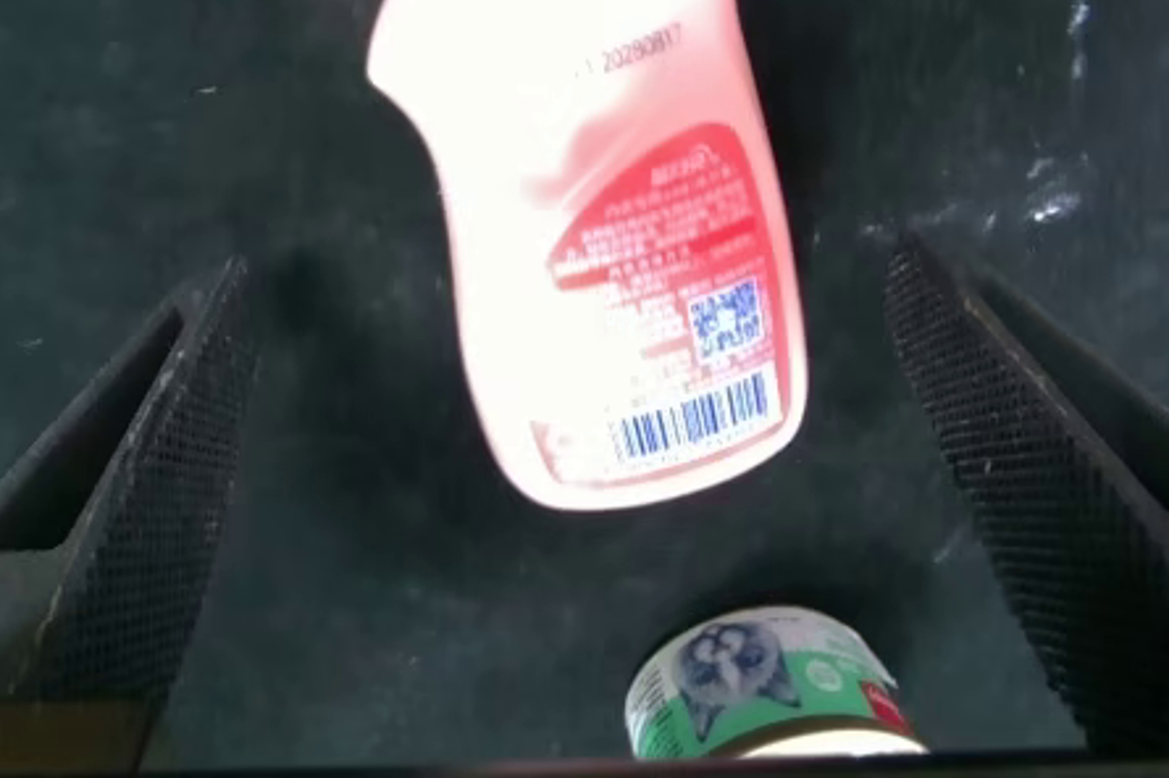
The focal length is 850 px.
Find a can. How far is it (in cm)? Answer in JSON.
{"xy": [765, 687], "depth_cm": 17.9}
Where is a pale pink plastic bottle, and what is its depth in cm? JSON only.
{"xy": [600, 224], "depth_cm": 11.4}
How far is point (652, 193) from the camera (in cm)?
11.2
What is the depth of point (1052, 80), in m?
0.142
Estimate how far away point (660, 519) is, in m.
0.181
